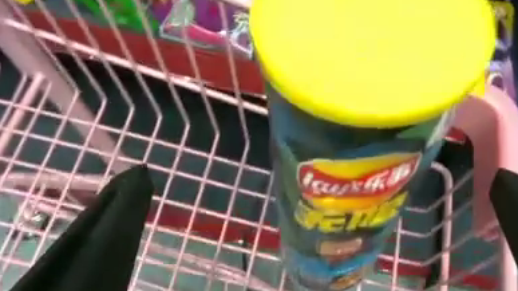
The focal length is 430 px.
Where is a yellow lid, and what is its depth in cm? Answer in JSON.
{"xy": [374, 32], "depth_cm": 12.3}
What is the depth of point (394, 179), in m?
0.151
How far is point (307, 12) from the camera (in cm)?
12.6
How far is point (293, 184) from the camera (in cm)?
16.7
